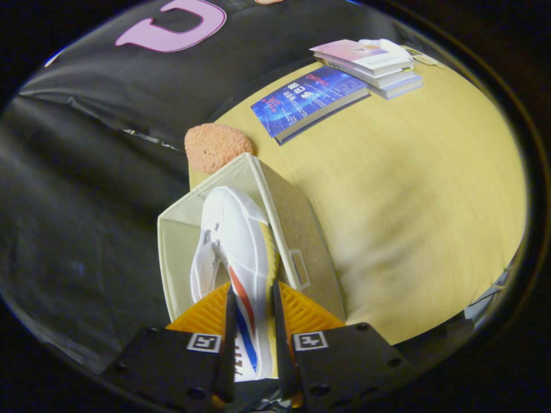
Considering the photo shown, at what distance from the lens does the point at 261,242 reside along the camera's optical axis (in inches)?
5.52

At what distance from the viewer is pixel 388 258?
24.6cm

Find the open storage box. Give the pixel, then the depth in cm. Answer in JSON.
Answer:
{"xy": [295, 229], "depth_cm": 19.3}

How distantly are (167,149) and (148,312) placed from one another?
2.209ft

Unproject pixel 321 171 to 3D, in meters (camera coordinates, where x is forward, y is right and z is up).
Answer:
(0.331, 0.084, 0.074)

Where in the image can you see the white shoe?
(236, 241)

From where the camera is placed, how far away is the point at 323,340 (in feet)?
0.196

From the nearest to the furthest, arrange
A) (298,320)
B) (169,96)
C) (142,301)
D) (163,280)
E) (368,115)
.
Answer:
(298,320) < (163,280) < (368,115) < (142,301) < (169,96)

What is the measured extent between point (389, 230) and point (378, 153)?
0.152 metres

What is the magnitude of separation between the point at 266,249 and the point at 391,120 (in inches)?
14.13

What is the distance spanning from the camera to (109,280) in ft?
0.990

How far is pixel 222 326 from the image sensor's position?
0.252ft

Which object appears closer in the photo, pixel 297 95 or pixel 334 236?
pixel 334 236

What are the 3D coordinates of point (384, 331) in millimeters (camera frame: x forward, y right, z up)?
(209, 196, -238)

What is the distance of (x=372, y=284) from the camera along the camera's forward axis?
9.73 inches

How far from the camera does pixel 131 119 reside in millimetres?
454

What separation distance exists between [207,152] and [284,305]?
14.60 inches

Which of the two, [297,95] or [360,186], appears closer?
[360,186]

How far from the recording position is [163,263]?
22.6 centimetres
